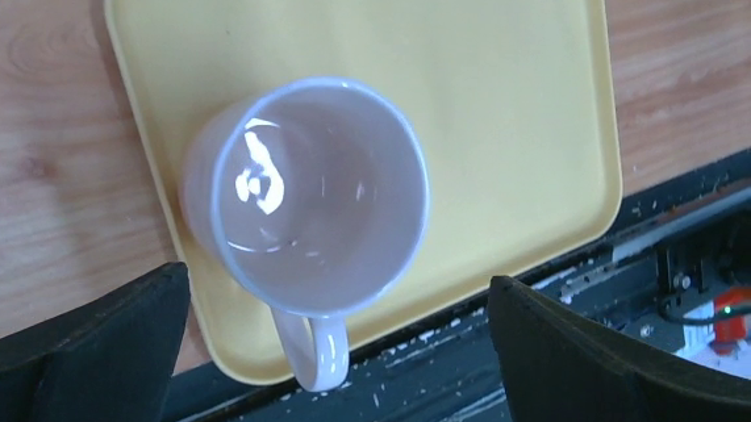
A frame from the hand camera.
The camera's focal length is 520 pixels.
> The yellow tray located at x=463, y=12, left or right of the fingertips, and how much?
Right: 7.1cm
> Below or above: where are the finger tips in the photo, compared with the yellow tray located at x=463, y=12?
Below
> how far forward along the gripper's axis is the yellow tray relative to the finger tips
~21.1cm
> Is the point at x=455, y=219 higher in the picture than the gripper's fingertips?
Yes
